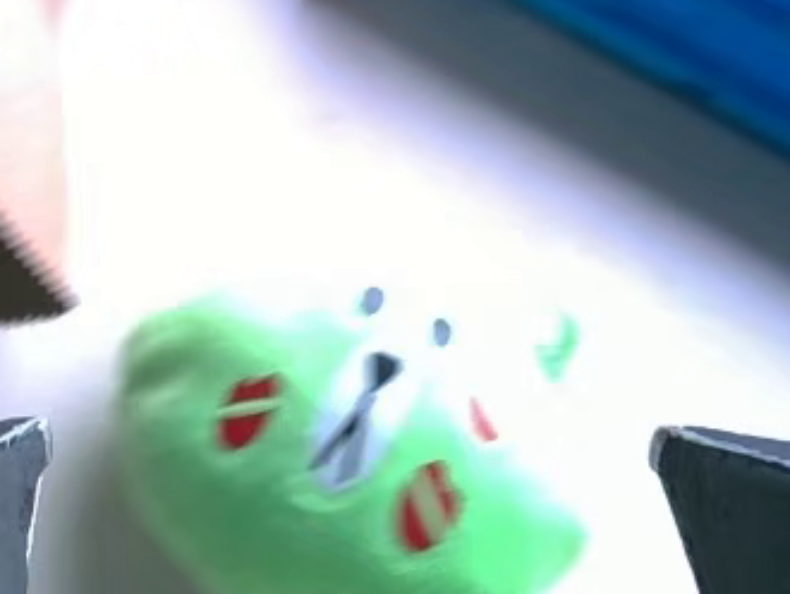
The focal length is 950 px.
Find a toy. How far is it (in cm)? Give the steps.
Pixel: (321, 463)
Endpoints: (179, 562), (480, 394)
Size in pixels = sqrt((480 - 179)^2 + (562 - 394)^2) = 345 px
Physical size ≈ 6.4 cm
Distance = focal length * physical size / size in pixels = 950 * 6.4 / 345 = 17.6 cm
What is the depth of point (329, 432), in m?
0.164
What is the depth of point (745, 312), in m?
0.255
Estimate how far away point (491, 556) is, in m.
0.166
